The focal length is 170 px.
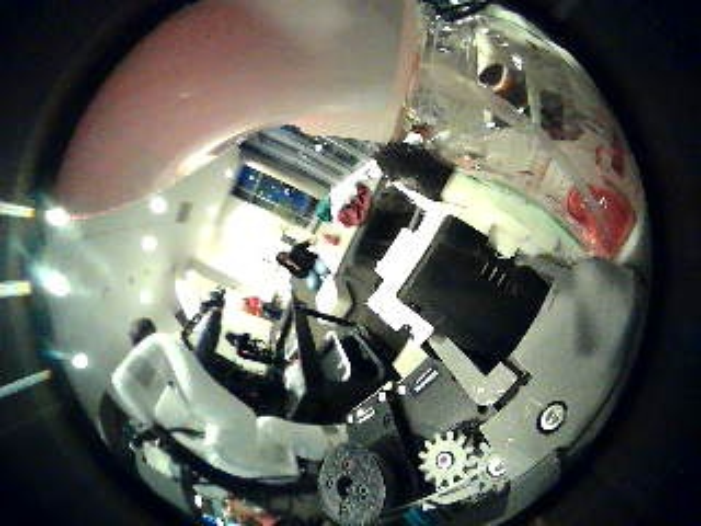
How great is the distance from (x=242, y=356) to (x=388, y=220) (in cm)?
214.3

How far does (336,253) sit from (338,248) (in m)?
0.044

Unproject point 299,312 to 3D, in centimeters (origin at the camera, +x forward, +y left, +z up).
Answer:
(106.6, 34.4, -36.1)

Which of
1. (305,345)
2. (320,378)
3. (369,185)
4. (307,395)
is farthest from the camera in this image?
(369,185)

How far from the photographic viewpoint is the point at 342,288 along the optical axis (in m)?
2.168

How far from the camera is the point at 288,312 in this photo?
1.235 metres

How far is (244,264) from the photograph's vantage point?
17.863 ft

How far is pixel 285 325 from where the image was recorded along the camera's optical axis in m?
1.187

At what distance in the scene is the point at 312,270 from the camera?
108.34 inches

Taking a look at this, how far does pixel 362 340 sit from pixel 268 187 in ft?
22.035

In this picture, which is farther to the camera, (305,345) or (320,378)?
(305,345)

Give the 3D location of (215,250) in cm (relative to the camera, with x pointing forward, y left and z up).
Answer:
(499.1, 487.3, 29.4)

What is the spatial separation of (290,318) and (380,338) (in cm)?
78.6

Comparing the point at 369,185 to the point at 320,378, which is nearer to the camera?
the point at 320,378

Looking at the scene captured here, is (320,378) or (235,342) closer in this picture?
(320,378)

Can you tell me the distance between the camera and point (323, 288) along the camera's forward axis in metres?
2.418

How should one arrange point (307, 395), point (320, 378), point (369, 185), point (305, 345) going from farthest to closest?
point (369, 185) > point (305, 345) > point (320, 378) > point (307, 395)

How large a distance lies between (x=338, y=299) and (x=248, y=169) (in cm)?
649.0

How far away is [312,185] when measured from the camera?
5372 mm

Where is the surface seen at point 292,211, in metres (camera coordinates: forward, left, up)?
(6.260, 2.283, 1.892)

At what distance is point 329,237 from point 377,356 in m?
1.085

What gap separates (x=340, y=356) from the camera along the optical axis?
78.8 cm

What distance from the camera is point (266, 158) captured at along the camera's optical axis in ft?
15.569
